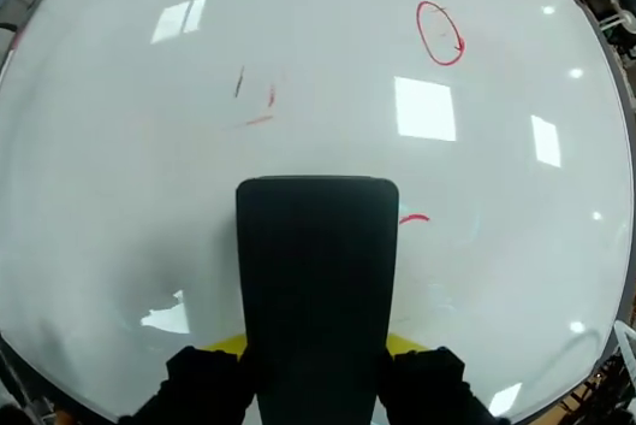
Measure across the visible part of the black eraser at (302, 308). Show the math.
Real size ≈ 4.9 cm
Endpoints: (243, 308), (390, 308)
Size in the image = 390 - 243 = 147 px
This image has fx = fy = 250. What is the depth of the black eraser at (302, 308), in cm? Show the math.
Depth = focal length × real size / size in the image = 250 × 4.9 / 147 = 8.3 cm
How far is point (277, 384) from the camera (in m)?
0.086
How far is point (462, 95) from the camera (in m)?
0.099
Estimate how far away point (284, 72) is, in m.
0.098
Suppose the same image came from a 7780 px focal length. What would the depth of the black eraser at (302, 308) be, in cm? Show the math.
Depth = focal length × real size / size in the image = 7780 × 4.9 / 147 = 259.3 cm
